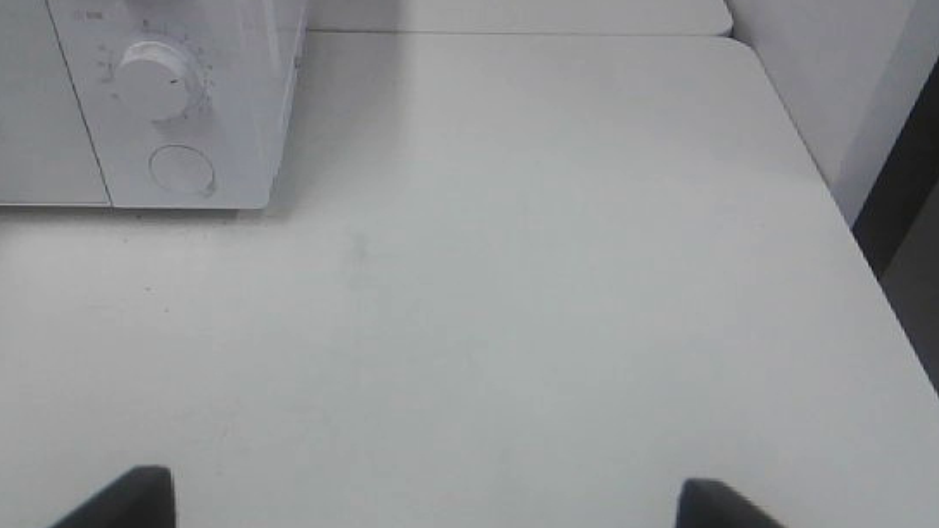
Query: Is the round button seen at 182,168 small enough across to fit a 3 inches opening? Return a boolean.
Result: true
Query: Depth to the microwave, please. Use inches. No need to be exact. Use a full sentence.
Result: From the viewpoint of this photo, the microwave is 17 inches away.
